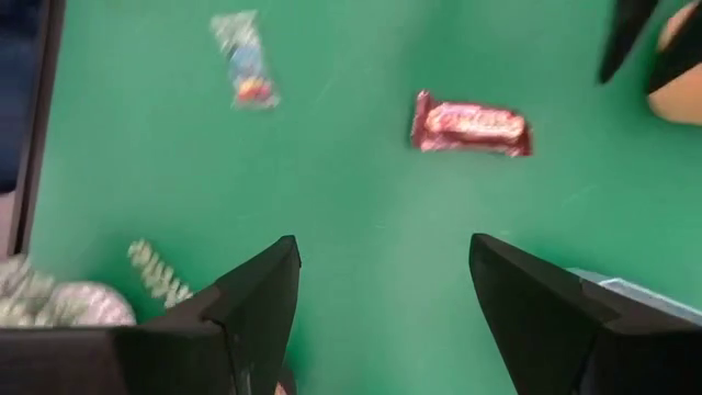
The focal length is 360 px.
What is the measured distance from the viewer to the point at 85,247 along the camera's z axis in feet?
1.008

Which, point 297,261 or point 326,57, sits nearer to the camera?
point 297,261

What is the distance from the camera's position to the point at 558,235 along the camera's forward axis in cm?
29.7

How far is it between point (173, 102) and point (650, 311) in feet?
1.052

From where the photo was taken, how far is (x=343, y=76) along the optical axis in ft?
0.948

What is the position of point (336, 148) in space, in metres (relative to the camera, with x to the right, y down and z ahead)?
(-0.011, -0.040, 0.295)

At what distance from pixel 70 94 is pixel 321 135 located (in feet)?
0.699

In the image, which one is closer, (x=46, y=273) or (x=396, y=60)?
(x=396, y=60)

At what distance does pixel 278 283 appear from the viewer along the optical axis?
0.082 m

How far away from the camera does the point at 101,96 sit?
294 millimetres

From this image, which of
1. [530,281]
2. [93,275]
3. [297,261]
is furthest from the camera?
[93,275]

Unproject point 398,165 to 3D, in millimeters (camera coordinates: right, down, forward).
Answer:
(40, -27, 295)

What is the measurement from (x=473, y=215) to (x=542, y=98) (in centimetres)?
11.0

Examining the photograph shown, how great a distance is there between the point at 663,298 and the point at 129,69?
44.9cm

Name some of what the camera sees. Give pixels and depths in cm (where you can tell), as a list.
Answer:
- bar (472, 125): 27.8 cm
- clear candy (244, 71)

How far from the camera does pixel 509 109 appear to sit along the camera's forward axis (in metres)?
0.286

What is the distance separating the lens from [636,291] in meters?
0.259

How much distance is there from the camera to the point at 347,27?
28.5 cm
